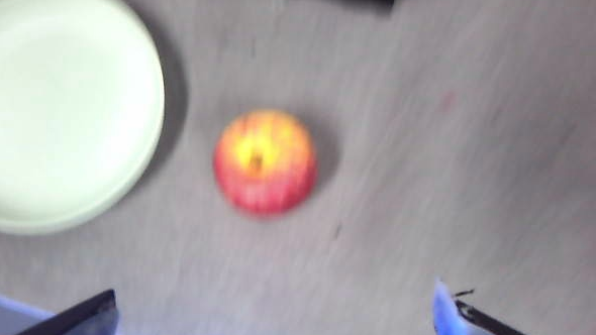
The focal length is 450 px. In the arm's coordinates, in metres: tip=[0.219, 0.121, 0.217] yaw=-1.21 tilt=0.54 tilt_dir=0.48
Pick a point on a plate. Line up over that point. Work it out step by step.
Plate: at (58, 90)
Where the gripper would land: (298, 296)
Error right in the picture ≈ -0.194 m
Error up in the picture ≈ 0.164 m
Picture right, in the arm's axes = (cos(yaw), sin(yaw)) = (cos(-1.21), sin(-1.21)) = (0.353, -0.936)
Picture up, in the arm's axes = (-sin(yaw), cos(yaw)) = (0.936, 0.353)
Move = error right · picture right + error up · picture up = -0.194 · (0.353, -0.936) + 0.164 · (0.936, 0.353) = (0.085, 0.239) m
Goal = tip + move = (0.219, 0.121) + (0.085, 0.239) = (0.304, 0.360) m
Length of the move = √(0.085² + 0.239²) = 0.254 m
Lined up to begin with (within 0.02 m)? 0.254 ≥ 0.02, so no
